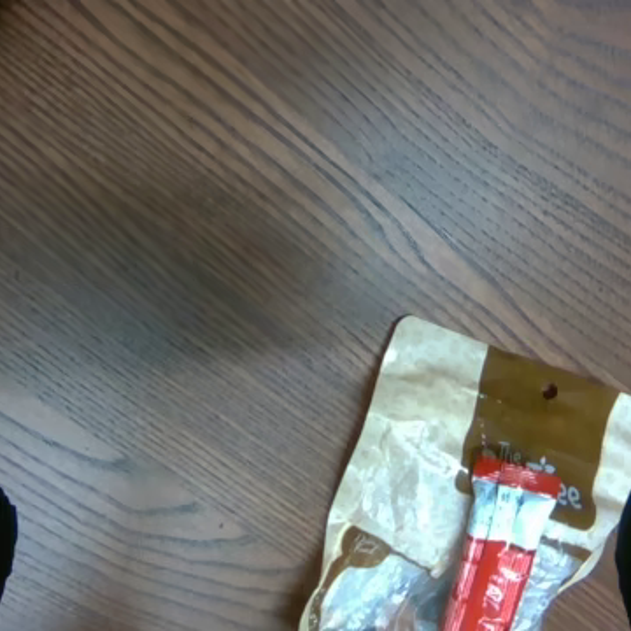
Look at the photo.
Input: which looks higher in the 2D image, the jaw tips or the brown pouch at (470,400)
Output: the brown pouch at (470,400)
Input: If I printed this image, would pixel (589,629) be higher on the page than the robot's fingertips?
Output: no
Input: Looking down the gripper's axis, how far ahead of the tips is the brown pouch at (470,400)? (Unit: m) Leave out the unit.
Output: 0.138
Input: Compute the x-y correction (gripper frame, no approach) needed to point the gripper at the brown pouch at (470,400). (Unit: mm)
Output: right 72 and down 70
